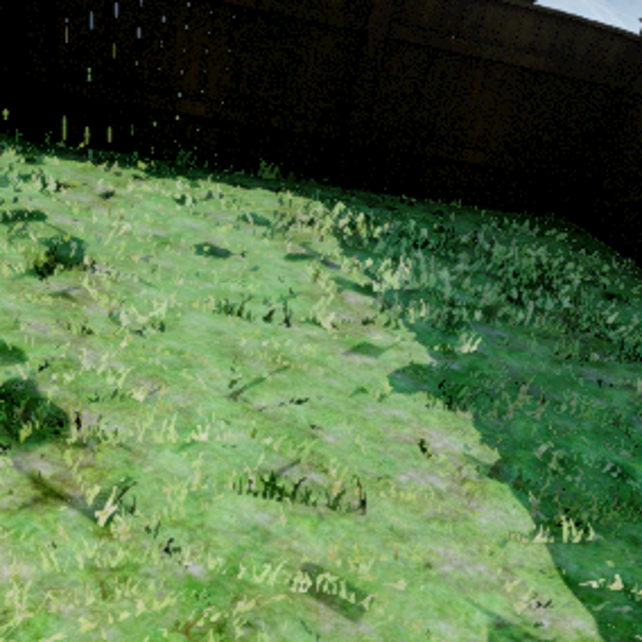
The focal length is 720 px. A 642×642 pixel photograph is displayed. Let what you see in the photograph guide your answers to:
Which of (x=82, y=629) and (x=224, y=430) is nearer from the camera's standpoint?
(x=82, y=629)

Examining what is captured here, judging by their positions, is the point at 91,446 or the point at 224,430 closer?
the point at 91,446

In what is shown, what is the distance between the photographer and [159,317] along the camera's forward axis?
4.42 metres

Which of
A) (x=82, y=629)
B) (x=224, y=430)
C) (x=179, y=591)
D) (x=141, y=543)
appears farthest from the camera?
(x=224, y=430)

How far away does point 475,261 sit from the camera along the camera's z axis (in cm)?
673

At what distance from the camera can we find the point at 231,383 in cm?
385

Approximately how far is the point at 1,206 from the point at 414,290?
10.5ft

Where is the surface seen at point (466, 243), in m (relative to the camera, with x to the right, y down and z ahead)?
(1.41, -0.70, 7.24)

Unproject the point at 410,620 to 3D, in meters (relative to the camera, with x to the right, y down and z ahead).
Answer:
(0.33, 1.13, 2.58)

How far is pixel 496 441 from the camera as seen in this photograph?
3922mm

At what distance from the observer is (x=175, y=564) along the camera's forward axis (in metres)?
2.58

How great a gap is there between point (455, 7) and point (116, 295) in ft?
16.4

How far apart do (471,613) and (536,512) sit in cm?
83

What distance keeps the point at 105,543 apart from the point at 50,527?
217 mm

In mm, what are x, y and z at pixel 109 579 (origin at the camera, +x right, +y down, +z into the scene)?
(-757, 932, 2457)

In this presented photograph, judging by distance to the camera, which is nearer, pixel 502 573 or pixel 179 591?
pixel 179 591

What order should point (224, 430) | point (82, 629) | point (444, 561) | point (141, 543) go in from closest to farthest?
point (82, 629) → point (141, 543) → point (444, 561) → point (224, 430)

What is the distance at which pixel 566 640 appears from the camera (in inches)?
105

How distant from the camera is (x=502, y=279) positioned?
21.2ft

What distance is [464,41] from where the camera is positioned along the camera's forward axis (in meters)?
7.85

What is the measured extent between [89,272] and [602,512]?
3421mm

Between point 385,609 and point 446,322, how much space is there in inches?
112

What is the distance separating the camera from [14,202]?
5.63 m
